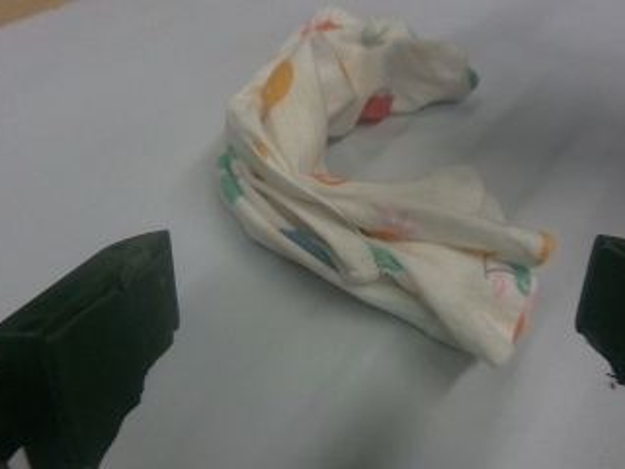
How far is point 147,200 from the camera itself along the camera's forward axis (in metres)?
0.195

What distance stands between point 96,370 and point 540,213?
19.4 cm

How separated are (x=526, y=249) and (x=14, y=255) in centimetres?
19.7

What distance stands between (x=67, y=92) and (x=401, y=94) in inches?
7.20

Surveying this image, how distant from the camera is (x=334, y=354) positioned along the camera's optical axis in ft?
0.500

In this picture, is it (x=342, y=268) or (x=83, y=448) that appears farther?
(x=342, y=268)

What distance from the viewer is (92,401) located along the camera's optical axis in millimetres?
64

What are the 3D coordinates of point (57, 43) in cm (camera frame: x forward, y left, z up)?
(26.7, 15.5, 11.6)

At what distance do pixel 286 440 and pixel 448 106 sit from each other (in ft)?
0.638

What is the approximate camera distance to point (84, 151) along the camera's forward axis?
0.214m

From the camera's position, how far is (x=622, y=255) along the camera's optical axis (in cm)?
7.2

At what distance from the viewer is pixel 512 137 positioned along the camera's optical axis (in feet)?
0.741

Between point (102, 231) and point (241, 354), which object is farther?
point (102, 231)

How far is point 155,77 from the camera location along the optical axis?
25.0 cm

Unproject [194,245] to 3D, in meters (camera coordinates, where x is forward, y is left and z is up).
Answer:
(0.180, 0.049, -0.005)

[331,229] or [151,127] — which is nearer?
[331,229]

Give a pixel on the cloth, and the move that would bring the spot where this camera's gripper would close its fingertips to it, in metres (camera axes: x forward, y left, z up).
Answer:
(354, 186), offset (0.039, 0.001, 0.025)

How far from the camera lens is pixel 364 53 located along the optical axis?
0.205 meters
